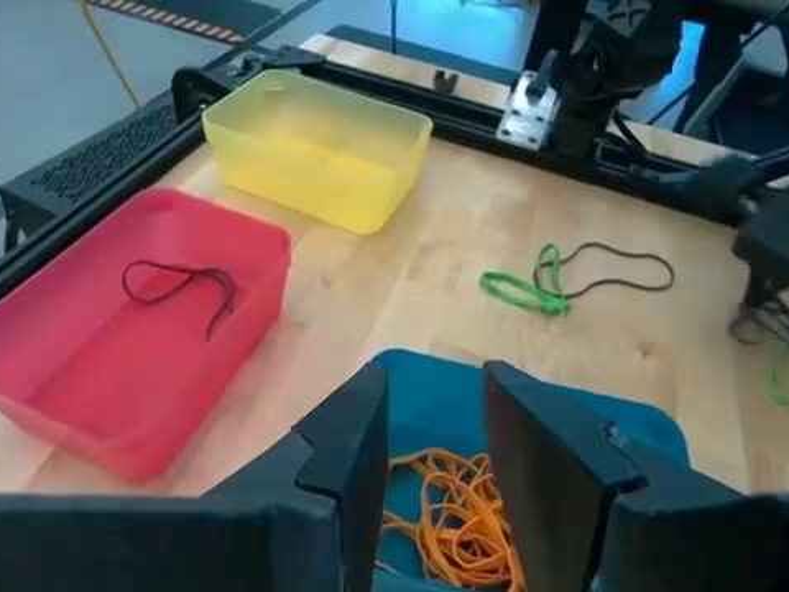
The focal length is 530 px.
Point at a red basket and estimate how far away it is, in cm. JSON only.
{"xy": [104, 369], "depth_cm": 36.2}
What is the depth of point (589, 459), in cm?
6.6
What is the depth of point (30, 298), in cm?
32.7
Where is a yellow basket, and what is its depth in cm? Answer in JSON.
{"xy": [311, 170], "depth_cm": 45.6}
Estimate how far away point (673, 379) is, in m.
0.412
